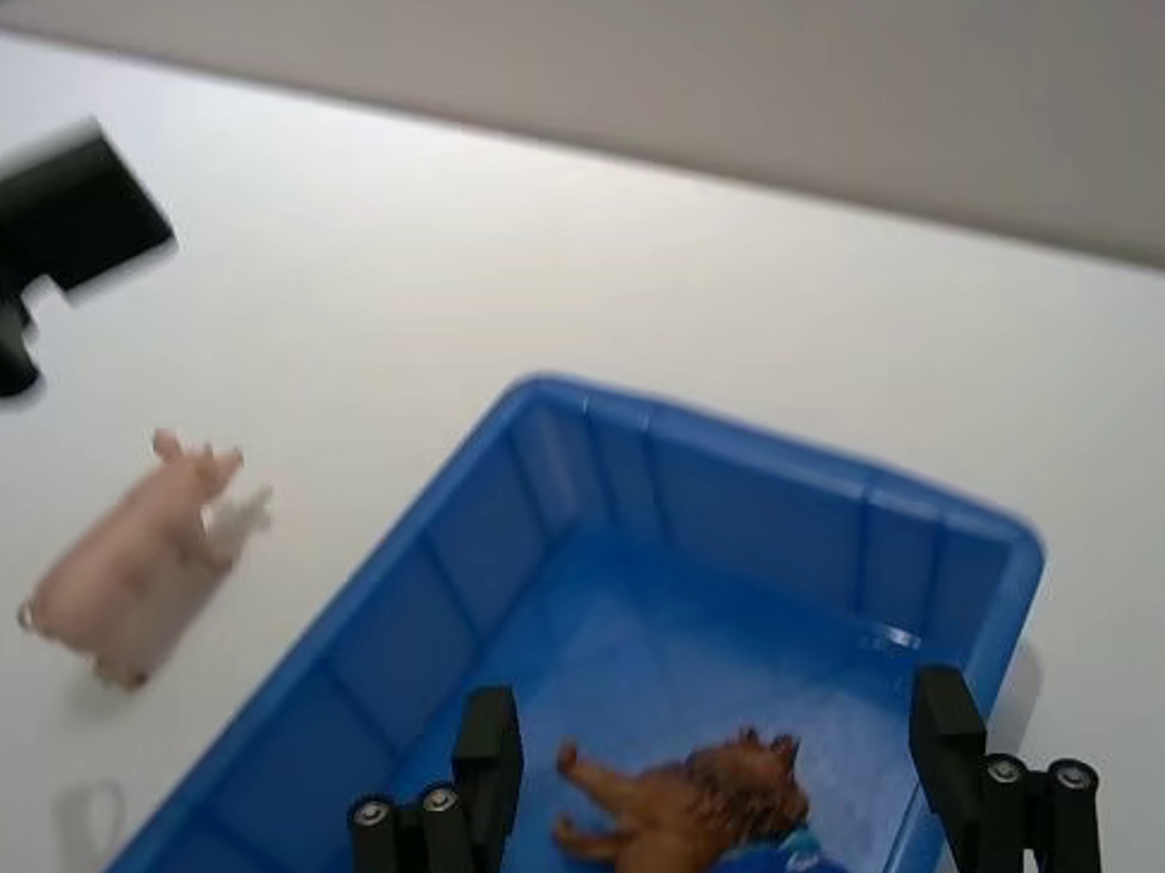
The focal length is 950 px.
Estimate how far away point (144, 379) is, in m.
0.46
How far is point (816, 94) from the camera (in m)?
0.47
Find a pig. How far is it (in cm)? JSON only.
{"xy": [87, 599], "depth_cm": 32.1}
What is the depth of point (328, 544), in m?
0.39
